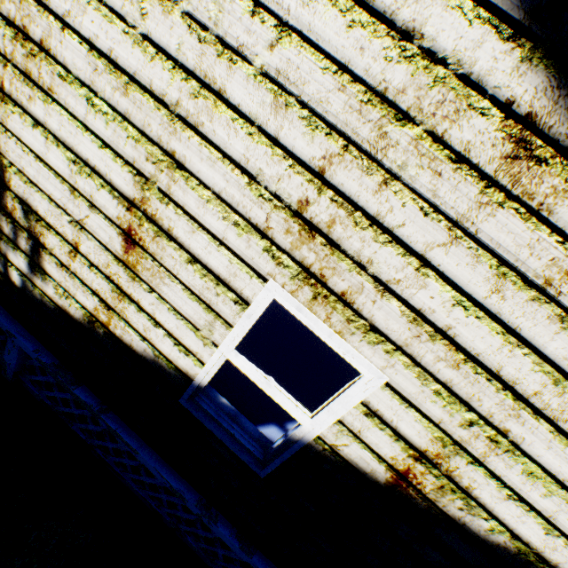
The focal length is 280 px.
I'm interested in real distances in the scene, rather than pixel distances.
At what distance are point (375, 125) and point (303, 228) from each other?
2.21 feet

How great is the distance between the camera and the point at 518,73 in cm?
126

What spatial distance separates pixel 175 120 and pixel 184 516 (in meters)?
4.15

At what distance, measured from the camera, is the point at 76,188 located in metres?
2.33

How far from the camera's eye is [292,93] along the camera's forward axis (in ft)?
5.22

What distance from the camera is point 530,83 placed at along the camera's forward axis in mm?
1263

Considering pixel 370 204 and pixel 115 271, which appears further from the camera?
pixel 115 271

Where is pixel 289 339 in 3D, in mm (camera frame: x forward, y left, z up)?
(6145, -125, -1200)

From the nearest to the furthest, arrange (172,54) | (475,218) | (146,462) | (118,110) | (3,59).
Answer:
(475,218)
(172,54)
(118,110)
(3,59)
(146,462)

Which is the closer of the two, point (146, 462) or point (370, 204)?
point (370, 204)

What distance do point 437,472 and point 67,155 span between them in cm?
366

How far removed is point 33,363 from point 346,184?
421 centimetres

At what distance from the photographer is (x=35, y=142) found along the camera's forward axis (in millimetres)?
2332

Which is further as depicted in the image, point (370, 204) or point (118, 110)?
point (118, 110)

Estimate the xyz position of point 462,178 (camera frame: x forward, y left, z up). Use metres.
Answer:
(1.44, -0.91, 0.53)

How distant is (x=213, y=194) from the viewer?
6.35ft

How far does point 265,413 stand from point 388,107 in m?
4.17

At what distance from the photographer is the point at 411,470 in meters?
2.04

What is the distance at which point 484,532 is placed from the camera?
200 centimetres

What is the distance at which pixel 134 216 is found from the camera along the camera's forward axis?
2.21 metres

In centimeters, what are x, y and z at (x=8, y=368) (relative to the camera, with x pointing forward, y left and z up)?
(357, 347, -107)

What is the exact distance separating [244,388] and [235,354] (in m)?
2.43

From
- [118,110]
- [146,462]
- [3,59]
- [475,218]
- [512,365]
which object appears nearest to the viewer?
[475,218]
